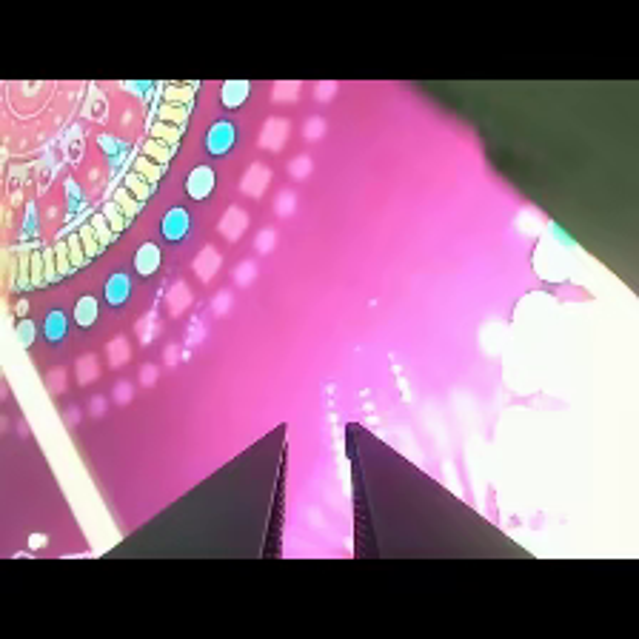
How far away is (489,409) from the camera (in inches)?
13.03

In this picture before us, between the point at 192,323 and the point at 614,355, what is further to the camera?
the point at 192,323

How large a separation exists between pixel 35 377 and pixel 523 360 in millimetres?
363

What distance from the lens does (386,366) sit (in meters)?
0.363

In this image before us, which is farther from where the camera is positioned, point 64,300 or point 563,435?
point 64,300

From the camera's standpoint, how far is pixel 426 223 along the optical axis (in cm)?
35.9

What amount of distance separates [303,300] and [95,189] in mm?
207

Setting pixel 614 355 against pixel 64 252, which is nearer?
pixel 614 355

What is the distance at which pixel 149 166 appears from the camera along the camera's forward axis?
0.476 m

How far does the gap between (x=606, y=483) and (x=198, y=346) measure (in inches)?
9.70

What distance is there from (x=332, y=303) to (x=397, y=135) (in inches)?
3.89

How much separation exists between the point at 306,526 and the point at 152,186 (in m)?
0.251

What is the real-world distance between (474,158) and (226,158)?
6.49 inches

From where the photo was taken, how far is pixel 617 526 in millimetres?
295

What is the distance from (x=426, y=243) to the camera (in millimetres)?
358

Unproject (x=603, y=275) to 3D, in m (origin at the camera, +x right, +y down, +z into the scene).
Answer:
(0.138, -0.025, 0.309)

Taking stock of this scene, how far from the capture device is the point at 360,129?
0.387 metres

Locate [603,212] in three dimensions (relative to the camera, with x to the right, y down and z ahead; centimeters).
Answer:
(13.9, -5.4, 31.1)

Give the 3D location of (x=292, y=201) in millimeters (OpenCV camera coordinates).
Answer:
(-3, -77, 408)

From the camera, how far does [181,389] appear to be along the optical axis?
43.9 centimetres

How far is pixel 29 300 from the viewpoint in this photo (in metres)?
0.533
